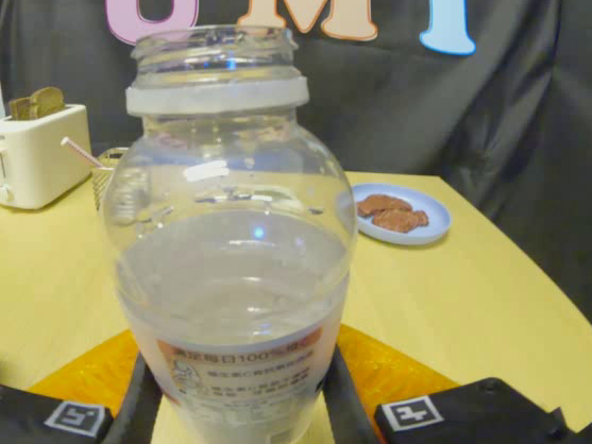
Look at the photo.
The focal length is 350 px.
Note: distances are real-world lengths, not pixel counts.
**How far does pixel [169, 161] sit from pixel [517, 45]? No need to be exact.**
roughly 106 centimetres

**What's the z-distance of pixel [517, 45] from the camera? No need to be exact.**
roughly 70 centimetres

**What's the camera depth reading for pixel [223, 287]? No need to be exact.**
roughly 8 centimetres

